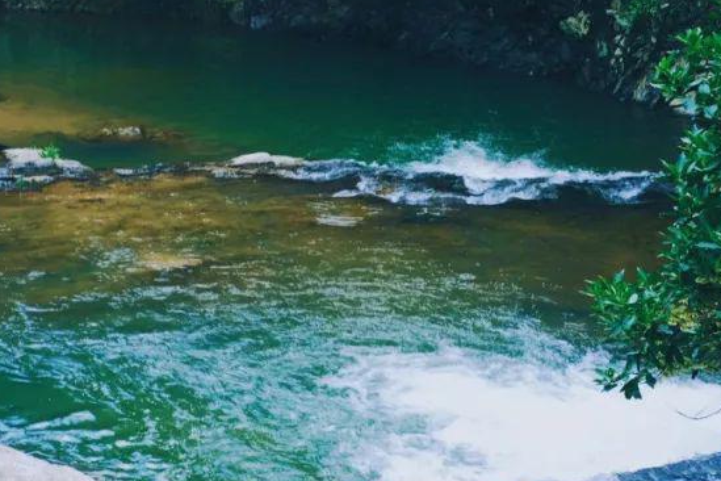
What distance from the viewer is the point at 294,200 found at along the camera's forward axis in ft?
54.1

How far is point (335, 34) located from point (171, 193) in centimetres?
1458

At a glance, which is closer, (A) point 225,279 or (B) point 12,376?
(B) point 12,376

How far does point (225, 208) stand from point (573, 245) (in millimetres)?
4785

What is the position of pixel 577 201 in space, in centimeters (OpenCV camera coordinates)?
(308, -55, 1654)

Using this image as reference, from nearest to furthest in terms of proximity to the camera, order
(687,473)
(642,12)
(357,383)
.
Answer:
(687,473) < (357,383) < (642,12)

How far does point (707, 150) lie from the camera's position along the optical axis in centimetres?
587

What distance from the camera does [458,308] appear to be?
12700mm

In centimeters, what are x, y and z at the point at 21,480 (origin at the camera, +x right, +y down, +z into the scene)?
(-230, 163, 785)

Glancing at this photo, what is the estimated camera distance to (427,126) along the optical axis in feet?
70.3

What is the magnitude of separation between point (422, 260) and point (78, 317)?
4.24 metres

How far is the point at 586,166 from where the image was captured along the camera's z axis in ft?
60.9

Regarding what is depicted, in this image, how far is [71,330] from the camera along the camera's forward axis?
1188 cm

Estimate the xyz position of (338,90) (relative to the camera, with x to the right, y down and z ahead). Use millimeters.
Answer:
(-465, -3138, 24530)

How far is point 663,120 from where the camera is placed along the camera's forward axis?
21.7m

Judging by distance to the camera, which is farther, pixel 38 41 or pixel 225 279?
pixel 38 41

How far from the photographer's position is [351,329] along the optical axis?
1212 centimetres

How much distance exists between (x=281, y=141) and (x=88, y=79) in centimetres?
685

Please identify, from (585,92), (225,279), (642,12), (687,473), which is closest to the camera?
(687,473)

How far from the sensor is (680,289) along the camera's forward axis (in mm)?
5957

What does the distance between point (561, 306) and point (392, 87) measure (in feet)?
42.7

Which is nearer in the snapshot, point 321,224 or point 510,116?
point 321,224

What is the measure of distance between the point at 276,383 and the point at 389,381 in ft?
3.48
